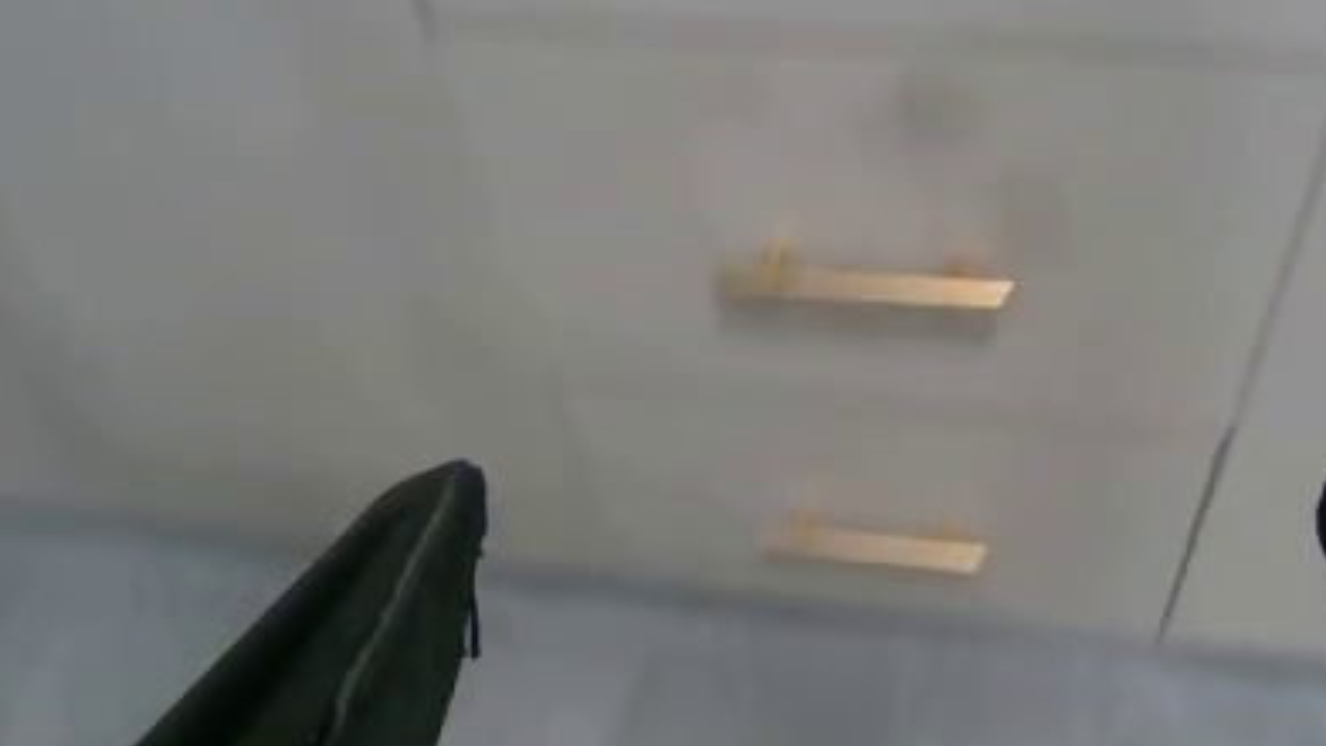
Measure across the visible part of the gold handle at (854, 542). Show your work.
Actual size ≈ 14.8 cm
Edge pixels: (769, 532), (981, 559)
Size in pixels = √((981 − 769)² + (559 − 532)²) = 214 px
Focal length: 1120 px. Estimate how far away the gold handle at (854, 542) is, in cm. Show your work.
Depth = focal length × actual size ÷ size in pixels = 1120 × 14.8 ÷ 214 = 77.5 cm
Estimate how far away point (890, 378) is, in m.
0.65
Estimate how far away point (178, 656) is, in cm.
93.8
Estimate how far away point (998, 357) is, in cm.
61.6
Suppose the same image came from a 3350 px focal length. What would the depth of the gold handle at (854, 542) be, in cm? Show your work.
Depth = focal length × actual size ÷ size in pixels = 3350 × 14.8 ÷ 214 = 231.7 cm
